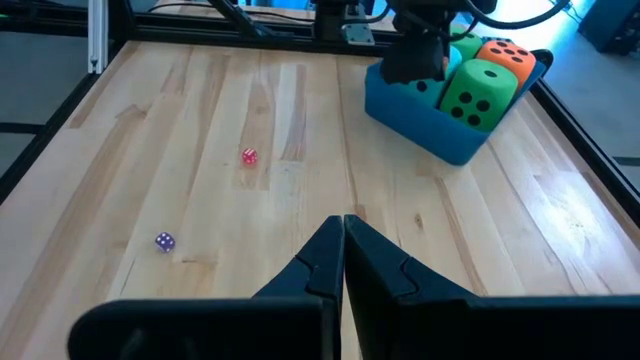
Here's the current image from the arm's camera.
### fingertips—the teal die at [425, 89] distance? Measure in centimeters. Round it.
42 centimeters

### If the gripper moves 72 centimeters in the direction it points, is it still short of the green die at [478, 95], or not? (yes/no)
no

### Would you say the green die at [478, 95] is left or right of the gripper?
right

